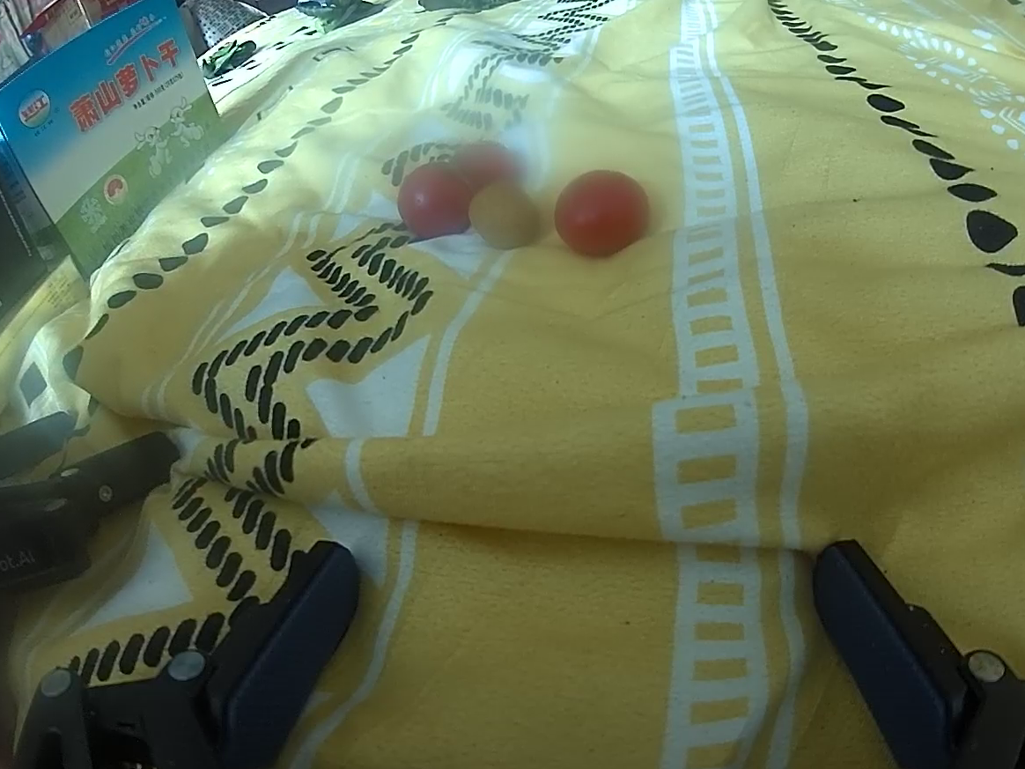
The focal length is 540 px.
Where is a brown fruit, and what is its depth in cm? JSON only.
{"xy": [503, 216], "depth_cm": 16.8}
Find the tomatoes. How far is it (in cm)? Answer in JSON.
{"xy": [435, 201], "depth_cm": 18.1}
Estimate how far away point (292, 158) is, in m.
0.255
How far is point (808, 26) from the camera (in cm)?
28.8
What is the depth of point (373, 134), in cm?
25.6
